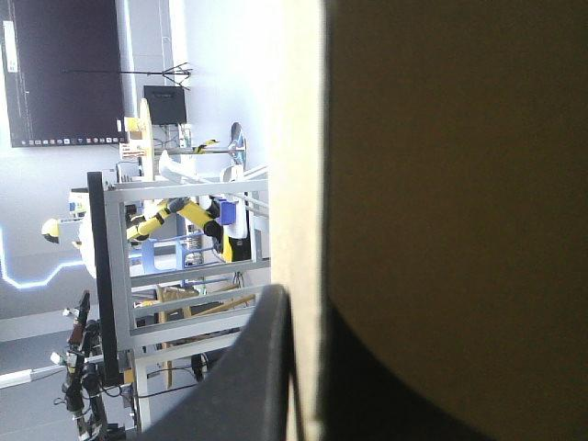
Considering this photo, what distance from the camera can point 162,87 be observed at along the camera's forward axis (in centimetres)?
525.8

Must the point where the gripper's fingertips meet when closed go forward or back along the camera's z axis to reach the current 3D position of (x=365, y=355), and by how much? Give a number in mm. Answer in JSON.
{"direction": "back", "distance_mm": 39}

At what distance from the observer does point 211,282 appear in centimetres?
351.1

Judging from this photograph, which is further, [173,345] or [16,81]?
[16,81]

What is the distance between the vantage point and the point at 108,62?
17.530ft

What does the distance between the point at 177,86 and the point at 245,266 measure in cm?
302.0

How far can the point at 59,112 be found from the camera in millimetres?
5237

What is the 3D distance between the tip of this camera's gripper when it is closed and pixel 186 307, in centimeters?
287.7

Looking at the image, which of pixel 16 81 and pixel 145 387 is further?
pixel 16 81

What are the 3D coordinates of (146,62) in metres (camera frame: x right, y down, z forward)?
(-1.716, -1.614, 5.452)

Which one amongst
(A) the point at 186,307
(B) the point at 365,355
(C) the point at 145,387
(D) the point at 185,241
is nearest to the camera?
(B) the point at 365,355

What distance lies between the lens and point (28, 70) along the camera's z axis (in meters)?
5.145

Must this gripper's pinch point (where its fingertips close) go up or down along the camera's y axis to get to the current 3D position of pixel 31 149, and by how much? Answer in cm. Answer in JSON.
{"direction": "up", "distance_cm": 57.7}

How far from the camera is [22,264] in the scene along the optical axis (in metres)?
5.077

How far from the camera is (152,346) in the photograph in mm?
2044

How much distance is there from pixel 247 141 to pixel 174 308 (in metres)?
1.310

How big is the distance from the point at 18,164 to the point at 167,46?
215.5 cm

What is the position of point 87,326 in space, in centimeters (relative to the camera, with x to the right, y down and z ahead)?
(-105.4, 67.0, 238.4)

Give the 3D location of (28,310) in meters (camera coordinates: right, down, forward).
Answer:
(-2.928, 1.263, 5.125)

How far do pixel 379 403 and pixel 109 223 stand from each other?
6.237 ft

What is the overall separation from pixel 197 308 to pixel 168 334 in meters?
1.081

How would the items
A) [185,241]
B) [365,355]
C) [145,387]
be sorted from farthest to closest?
[185,241] > [145,387] > [365,355]

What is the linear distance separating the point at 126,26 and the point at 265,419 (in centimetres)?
601.2

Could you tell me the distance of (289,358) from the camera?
98 millimetres

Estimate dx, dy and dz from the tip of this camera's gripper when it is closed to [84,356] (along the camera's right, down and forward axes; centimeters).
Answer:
(-89.6, 66.2, 187.8)

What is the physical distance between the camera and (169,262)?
4.682 metres

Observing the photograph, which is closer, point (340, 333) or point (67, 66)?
point (340, 333)
